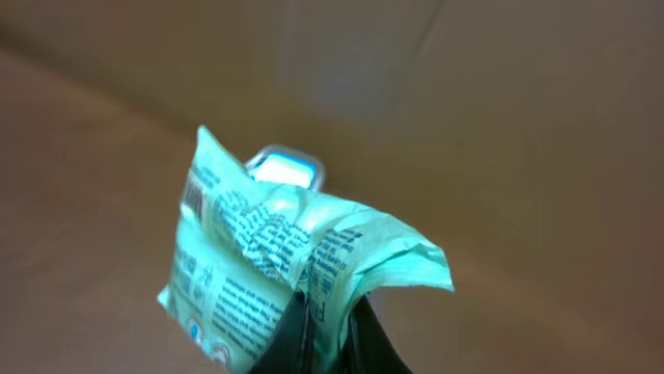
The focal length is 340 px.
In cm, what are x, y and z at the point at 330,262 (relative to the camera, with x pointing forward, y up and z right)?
(8.5, -1.9, 0.0)

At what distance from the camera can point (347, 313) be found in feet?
0.257

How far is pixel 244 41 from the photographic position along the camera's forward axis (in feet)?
1.247

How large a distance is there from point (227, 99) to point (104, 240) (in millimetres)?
230

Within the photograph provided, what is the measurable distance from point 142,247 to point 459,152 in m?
0.393

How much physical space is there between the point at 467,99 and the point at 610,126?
0.429 feet

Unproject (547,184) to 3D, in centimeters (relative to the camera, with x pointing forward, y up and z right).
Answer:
(37.7, 0.1, 24.6)

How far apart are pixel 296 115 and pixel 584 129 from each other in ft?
1.017

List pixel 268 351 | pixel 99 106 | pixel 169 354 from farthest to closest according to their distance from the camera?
1. pixel 99 106
2. pixel 169 354
3. pixel 268 351

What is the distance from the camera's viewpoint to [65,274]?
1.199 ft

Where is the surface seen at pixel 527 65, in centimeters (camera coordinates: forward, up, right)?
(30.0, 10.7, 17.9)

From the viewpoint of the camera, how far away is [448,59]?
0.320 metres

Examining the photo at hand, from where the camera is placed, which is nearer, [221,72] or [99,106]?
[221,72]

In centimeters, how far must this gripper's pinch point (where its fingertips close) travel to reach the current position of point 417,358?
37.6

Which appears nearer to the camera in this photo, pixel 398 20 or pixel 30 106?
pixel 398 20

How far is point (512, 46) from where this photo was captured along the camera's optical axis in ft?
0.964

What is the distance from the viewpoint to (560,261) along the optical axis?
0.448m

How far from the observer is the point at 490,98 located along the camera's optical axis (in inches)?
13.07

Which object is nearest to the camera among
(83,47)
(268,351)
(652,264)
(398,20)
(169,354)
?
(268,351)

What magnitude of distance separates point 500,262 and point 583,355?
169 mm

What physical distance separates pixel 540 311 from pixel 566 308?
0.048 metres

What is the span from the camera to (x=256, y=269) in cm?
10.2

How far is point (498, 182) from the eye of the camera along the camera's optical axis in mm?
396

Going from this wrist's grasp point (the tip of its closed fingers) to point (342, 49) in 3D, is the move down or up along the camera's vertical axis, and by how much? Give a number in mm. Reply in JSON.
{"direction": "up", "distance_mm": 175}

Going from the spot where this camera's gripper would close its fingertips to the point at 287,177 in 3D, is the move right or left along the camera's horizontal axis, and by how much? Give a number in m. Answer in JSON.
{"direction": "left", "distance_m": 0.052}

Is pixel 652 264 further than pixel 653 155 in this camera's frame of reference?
Yes

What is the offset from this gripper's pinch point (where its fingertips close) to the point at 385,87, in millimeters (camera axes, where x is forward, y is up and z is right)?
(266, 140, 61)
